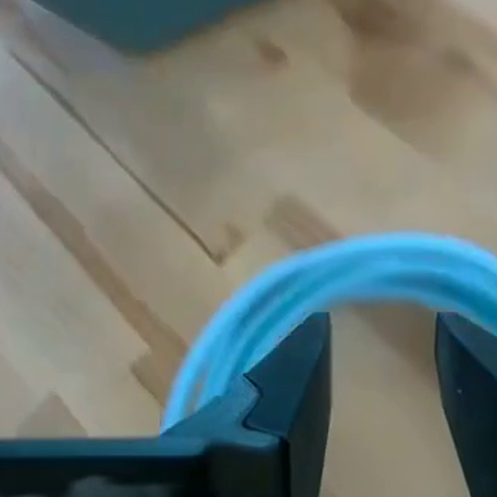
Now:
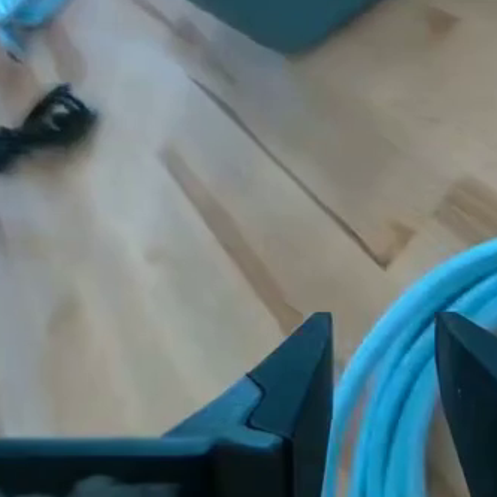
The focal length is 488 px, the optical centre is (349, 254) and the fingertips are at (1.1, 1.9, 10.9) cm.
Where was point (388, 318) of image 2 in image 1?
[225, 310]
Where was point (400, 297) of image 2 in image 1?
[236, 292]
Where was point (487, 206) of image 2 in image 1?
[307, 220]
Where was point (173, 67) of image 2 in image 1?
out of view
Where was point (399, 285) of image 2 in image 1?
[232, 282]
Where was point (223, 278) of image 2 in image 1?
[59, 270]
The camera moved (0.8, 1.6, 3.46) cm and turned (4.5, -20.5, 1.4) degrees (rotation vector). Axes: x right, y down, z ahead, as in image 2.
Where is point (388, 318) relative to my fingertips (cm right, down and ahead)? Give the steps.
In image 1: (225, 310)
Lens distortion: small
Corrected for the turn = (225, 310) rotated by (-4.5, 20.5, -1.4) degrees = (404, 349)
Parallax in y = 349 - 318 = 31 px
Pixels from centre = 349 - 254 = 95 px
Depth = (focal length × move down - pixels from centre × move ahead) / parallax = (488 × 1.6 - 95 × 3.46) / 31 = (780.8 - 328.7) / 31 = 452.1 / 31 = 14.6 cm
Right of the camera = (x - centre x) × depth / focal length = (388 - 349) × 14.6 / 488 = 1.2 cm
Down from the camera = (y - centre y) × depth / focal length = (318 - 254) × 14.6 / 488 = 1.9 cm
From the fingertips = (right, down, depth) - fingertips = (1.2, 1.9, 14.6) - (1.1, 1.9, 10.9) = (0.1, 0.0, 3.7) cm
Is that point where the fingertips would close? no
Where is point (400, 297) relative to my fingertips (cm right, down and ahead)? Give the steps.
In image 1: (236, 292)
Lens distortion: small
Corrected for the turn = (236, 292) rotated by (-4.5, 20.5, -1.4) degrees = (414, 331)
Parallax in y = 331 - 297 = 34 px
Pixels from centre = 331 - 254 = 77 px
Depth = (focal length × move down - pixels from centre × move ahead) / parallax = (488 × 1.6 - 77 × 3.46) / 34 = (780.8 - 266.42) / 34 = 514.38 / 34 = 15.1 cm
Right of the camera = (x - centre x) × depth / focal length = (400 - 349) × 15.1 / 488 = 1.6 cm
Down from the camera = (y - centre y) × depth / focal length = (297 - 254) × 15.1 / 488 = 1.3 cm
From the fingertips = (right, down, depth) - fingertips = (1.6, 1.3, 15.1) - (1.1, 1.9, 10.9) = (0.5, -0.6, 4.2) cm
Is that point where the fingertips would close? no
